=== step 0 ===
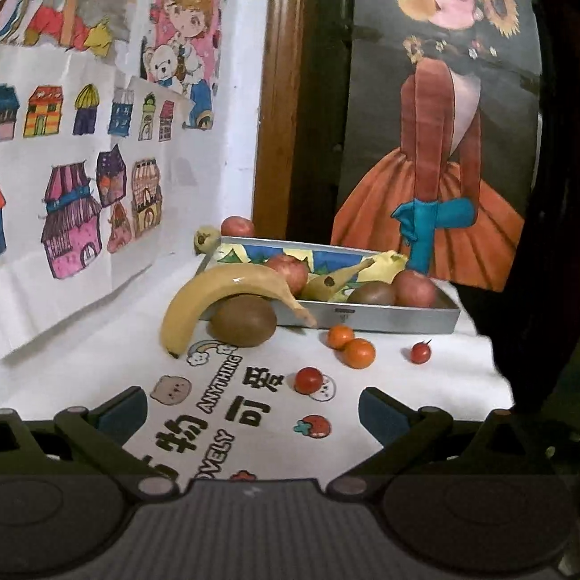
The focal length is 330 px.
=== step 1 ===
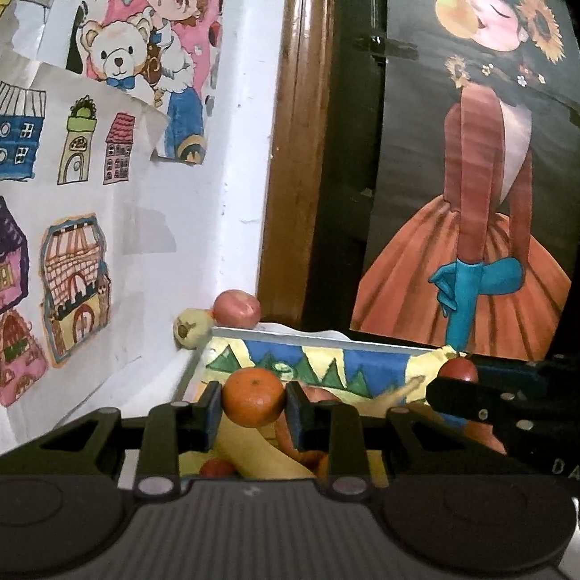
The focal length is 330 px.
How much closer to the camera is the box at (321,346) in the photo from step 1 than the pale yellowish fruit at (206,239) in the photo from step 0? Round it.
17 cm

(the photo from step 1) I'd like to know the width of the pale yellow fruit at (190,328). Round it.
about 6 cm

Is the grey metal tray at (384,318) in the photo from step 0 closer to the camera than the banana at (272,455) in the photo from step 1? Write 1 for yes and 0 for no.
0

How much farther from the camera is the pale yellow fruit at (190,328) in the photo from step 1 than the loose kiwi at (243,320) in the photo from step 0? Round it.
7 cm

